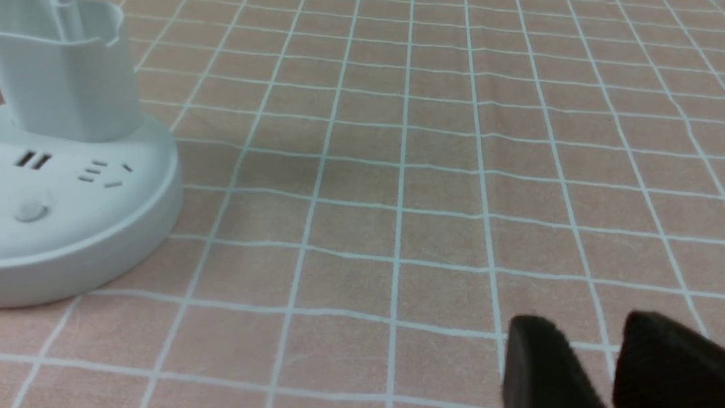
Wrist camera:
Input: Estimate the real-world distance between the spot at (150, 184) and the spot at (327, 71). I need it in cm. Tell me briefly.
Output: roughly 17.3 cm
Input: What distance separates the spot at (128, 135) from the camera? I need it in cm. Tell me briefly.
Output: Depth: 30.5 cm.
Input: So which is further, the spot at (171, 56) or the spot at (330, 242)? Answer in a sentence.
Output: The spot at (171, 56) is more distant.
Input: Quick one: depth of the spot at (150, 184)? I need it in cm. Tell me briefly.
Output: Looks like 28.1 cm.
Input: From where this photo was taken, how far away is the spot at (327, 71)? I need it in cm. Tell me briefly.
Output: 41.3 cm or so.
